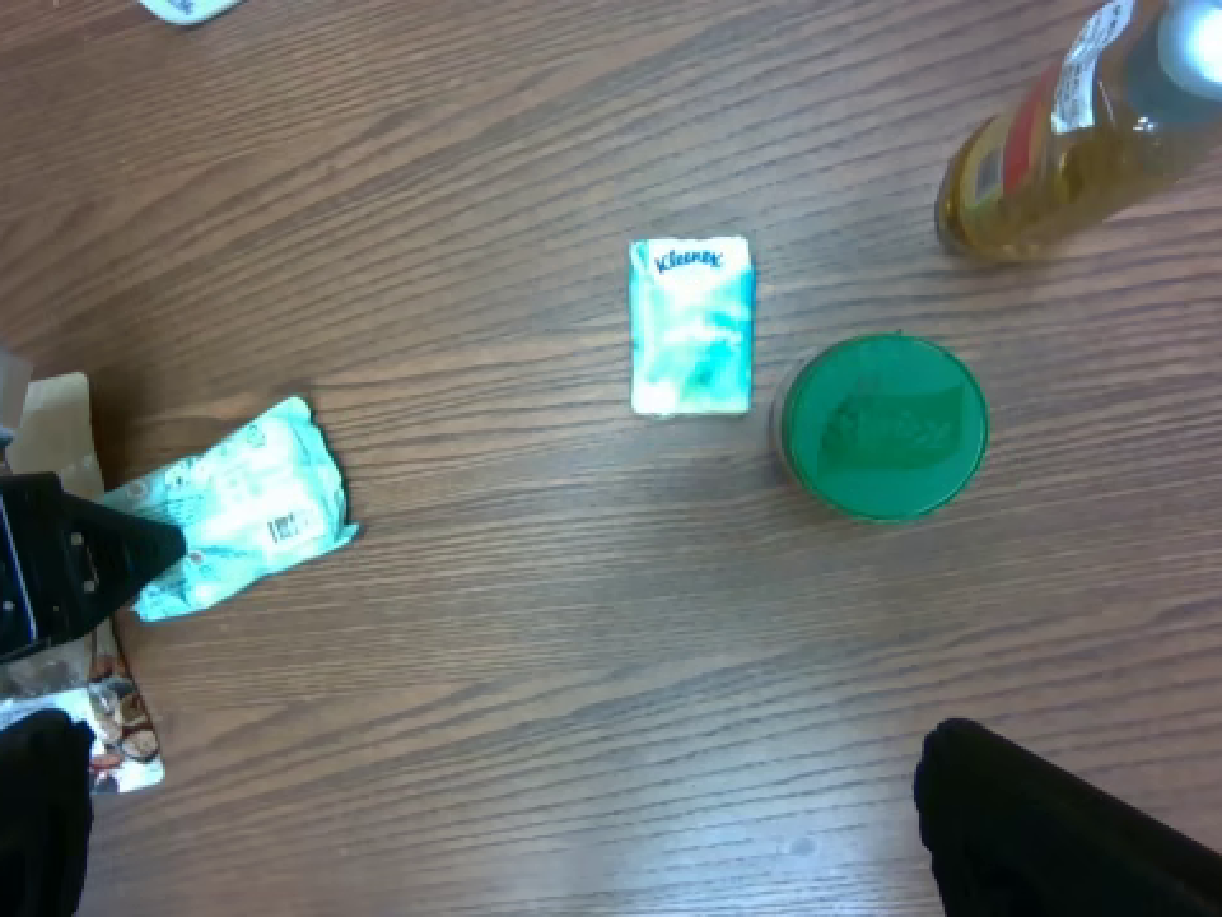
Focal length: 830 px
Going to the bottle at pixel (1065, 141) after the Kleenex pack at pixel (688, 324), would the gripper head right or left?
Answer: right
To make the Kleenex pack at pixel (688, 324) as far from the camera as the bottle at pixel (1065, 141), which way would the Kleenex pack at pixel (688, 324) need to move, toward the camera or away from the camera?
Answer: toward the camera
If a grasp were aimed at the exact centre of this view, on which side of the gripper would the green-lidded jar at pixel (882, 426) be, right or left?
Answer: right
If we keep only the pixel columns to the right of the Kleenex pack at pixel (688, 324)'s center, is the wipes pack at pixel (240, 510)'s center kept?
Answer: no
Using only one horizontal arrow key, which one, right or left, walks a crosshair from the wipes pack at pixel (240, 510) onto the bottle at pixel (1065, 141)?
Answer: right
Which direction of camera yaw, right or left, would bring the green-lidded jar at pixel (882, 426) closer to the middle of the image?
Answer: right
